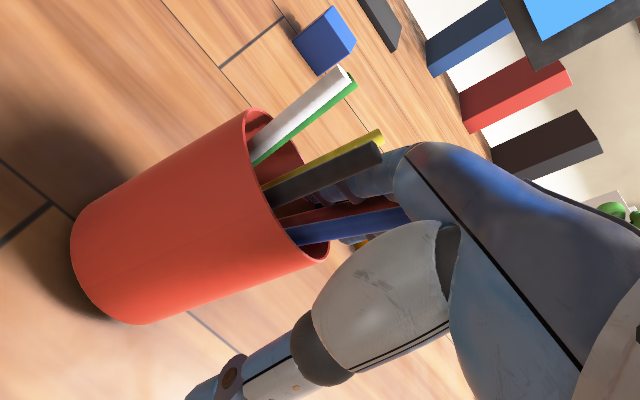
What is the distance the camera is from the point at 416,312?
0.253 feet

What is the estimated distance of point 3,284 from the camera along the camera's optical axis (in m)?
0.151

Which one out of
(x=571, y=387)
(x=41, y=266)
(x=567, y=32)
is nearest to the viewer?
(x=571, y=387)

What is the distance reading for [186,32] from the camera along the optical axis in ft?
0.983

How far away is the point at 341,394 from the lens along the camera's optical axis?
0.276m

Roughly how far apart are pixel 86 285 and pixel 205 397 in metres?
0.080

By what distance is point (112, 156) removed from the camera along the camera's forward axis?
20.9cm

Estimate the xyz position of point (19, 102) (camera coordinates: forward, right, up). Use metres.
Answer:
(0.182, -0.142, 0.046)

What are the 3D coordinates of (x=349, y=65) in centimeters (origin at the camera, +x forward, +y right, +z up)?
(56.3, 4.3, 19.6)

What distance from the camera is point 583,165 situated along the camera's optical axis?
234.4 centimetres

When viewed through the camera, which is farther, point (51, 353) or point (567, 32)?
point (567, 32)

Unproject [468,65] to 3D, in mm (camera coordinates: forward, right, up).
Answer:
(2147, 827, 749)

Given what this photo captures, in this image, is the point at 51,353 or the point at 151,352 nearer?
the point at 51,353

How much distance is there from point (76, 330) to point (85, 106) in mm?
117

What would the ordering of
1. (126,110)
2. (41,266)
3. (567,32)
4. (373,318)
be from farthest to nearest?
(567,32)
(126,110)
(41,266)
(373,318)

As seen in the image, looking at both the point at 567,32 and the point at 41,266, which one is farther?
the point at 567,32

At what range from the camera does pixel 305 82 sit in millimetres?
428

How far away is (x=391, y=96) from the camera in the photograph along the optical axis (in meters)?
0.669

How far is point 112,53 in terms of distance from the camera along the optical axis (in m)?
0.236

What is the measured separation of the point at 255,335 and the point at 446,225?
0.595ft

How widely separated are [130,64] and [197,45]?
74 mm

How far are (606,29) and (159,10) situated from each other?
85.9 centimetres

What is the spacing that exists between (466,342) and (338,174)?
68 mm
